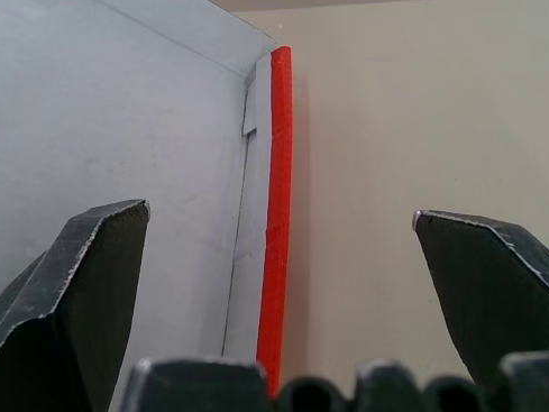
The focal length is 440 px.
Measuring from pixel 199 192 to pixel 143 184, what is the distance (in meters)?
0.02

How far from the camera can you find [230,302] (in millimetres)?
140

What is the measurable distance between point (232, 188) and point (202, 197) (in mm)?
15

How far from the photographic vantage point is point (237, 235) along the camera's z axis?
0.519ft

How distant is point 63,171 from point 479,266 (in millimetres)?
110

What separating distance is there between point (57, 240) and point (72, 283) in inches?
0.40

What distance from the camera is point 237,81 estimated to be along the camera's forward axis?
0.21 metres

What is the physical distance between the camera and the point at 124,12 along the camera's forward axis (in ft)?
0.64

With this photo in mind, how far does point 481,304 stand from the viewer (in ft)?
0.26

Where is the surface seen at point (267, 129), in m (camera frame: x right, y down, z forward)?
(-0.003, -0.030, 0.175)

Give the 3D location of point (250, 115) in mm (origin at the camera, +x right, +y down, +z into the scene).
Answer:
(-10, -40, 195)

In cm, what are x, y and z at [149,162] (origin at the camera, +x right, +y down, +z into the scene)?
(-4.5, -1.6, 15.8)

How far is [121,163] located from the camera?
14.1 centimetres

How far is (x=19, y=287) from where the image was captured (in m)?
0.06

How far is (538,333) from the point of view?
0.218 ft

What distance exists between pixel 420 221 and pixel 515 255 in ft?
0.09

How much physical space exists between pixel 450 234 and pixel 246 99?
0.14m

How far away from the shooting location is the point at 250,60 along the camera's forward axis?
0.21 metres
